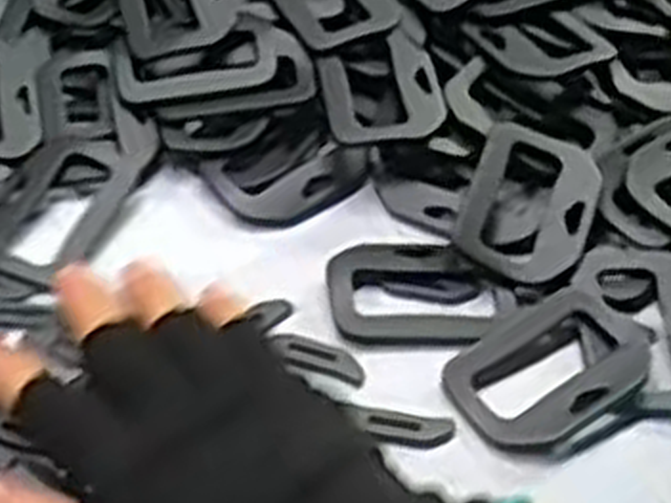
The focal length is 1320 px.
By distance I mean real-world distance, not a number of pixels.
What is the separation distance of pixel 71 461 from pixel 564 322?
16.6cm

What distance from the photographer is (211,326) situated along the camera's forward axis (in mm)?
413

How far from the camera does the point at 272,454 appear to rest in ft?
1.171

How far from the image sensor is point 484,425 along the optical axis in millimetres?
412

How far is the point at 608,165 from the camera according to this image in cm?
47.8

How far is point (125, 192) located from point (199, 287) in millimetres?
52

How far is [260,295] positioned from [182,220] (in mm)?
44

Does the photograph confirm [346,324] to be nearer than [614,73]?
Yes

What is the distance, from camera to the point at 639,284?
0.449 metres

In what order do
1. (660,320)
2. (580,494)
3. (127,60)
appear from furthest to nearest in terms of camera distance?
(127,60), (660,320), (580,494)

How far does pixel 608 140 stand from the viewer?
19.33 inches

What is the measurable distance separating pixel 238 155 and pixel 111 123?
0.049 m

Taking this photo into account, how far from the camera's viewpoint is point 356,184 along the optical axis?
1.584ft

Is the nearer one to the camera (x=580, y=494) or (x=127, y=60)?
(x=580, y=494)

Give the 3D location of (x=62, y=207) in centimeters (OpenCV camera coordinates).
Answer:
(-9.7, -1.6, 46.5)

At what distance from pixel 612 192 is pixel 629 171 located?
10 millimetres

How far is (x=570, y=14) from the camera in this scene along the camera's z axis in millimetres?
516

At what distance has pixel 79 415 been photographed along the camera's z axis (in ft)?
1.230

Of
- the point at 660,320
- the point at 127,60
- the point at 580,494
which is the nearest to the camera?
the point at 580,494

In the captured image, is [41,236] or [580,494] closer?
[580,494]

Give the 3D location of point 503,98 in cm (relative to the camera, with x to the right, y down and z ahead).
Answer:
(6.2, -5.7, 50.0)

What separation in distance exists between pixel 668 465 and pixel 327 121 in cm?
16.6

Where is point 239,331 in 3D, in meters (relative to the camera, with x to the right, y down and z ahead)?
(-0.029, 0.025, 0.408)
